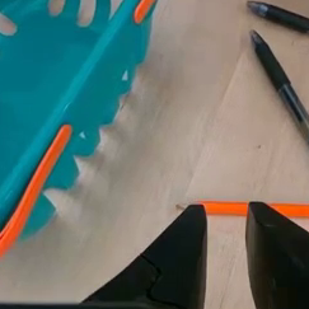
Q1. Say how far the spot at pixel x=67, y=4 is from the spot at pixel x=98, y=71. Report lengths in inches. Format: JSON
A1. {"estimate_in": 6.2}

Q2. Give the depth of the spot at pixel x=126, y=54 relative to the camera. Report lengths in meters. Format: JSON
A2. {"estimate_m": 0.231}

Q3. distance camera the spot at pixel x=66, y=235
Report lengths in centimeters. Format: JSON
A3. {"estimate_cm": 26.8}

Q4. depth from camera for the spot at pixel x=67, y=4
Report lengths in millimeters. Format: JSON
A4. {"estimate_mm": 330}

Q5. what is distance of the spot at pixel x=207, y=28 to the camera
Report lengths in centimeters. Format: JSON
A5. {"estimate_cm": 32.5}

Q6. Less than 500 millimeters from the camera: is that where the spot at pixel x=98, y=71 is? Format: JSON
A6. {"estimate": true}

